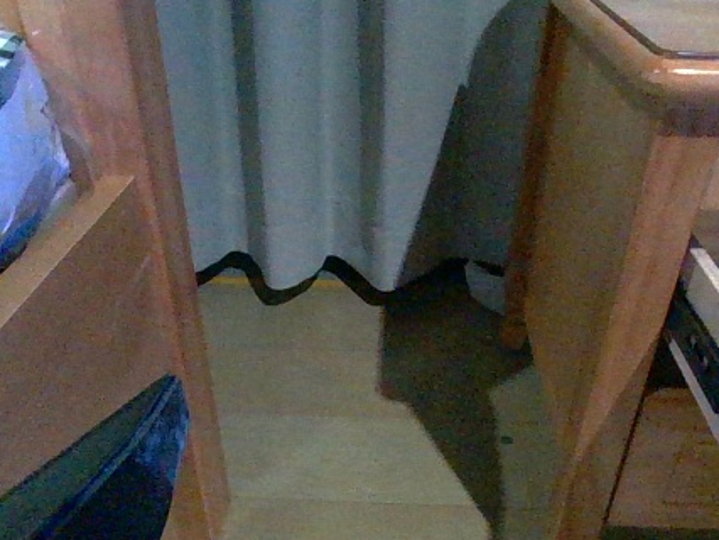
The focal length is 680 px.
How much left-right adjustment before the fingers are lined up with the nightstand at (x=613, y=188)?
[A] right by 136 millimetres
[B] left by 136 millimetres
A
How far past the fingertips, in the pointing direction, is the nightstand at (x=613, y=188)?
[A] 82 millimetres
[B] 658 millimetres
[C] 164 millimetres
[D] 329 millimetres
D
